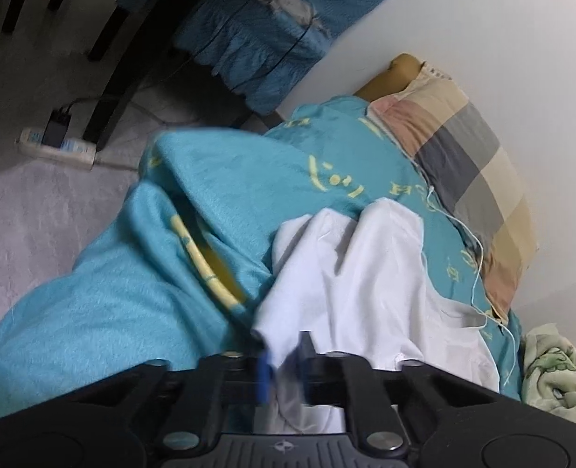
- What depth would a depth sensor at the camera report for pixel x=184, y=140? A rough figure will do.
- 27 centimetres
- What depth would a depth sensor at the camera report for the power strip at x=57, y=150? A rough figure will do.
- 59 centimetres
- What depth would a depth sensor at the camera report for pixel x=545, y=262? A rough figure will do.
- 111 centimetres
